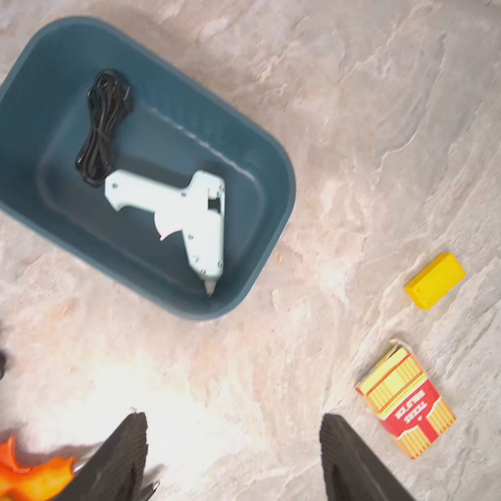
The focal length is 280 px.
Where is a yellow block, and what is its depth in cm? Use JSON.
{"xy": [441, 275], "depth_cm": 31.5}
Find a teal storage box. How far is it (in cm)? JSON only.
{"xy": [182, 132], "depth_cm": 30.3}
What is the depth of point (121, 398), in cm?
29.8
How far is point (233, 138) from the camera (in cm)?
27.7
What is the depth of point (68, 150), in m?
0.29
